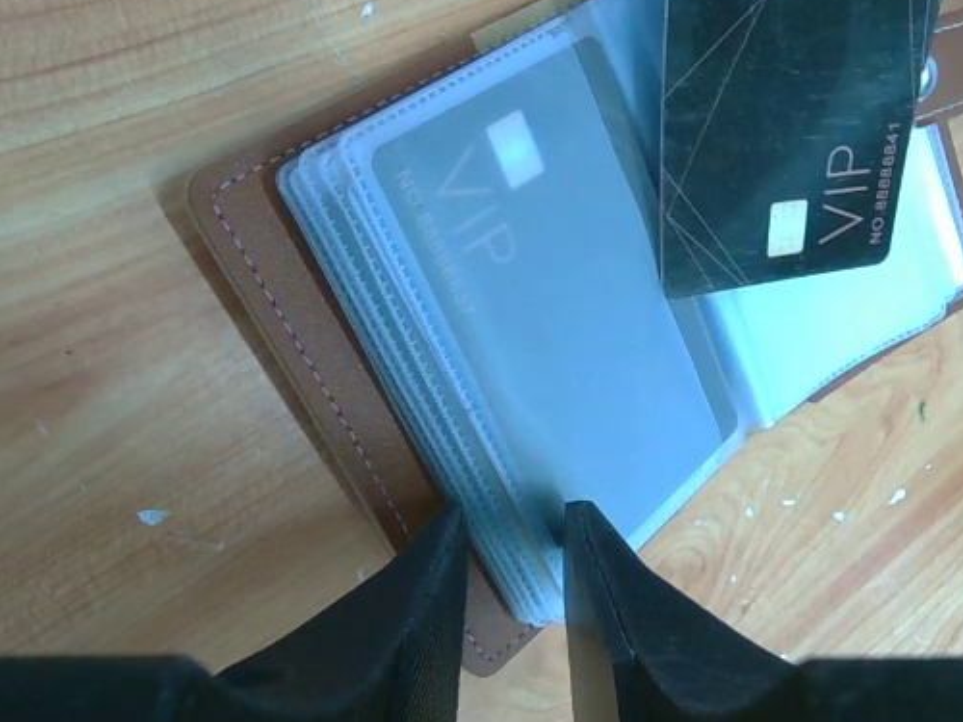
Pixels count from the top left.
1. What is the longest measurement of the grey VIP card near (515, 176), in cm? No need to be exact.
Approximately 8 cm.
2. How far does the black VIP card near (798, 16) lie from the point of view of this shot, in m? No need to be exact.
0.14 m or so.
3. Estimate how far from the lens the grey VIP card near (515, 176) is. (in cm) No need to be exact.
The depth is 14 cm.
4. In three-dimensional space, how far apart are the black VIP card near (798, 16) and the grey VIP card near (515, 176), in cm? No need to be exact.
My estimate is 6 cm.
